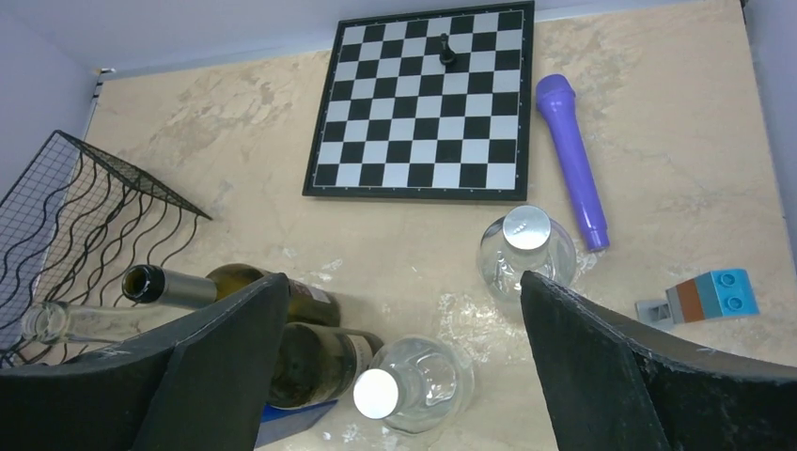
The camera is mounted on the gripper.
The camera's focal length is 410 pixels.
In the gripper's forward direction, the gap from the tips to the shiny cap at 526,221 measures one hundred eighteen millimetres.
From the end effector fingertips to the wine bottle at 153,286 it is two hundred thirty-one millimetres.
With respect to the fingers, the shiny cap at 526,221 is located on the right.
